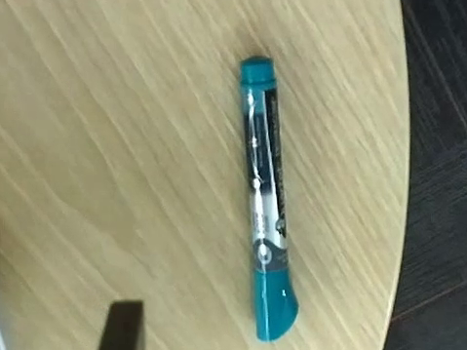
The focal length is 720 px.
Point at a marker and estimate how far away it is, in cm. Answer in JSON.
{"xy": [257, 80], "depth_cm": 29.8}
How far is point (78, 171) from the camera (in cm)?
33.0
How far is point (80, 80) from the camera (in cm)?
31.2
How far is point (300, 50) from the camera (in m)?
0.308
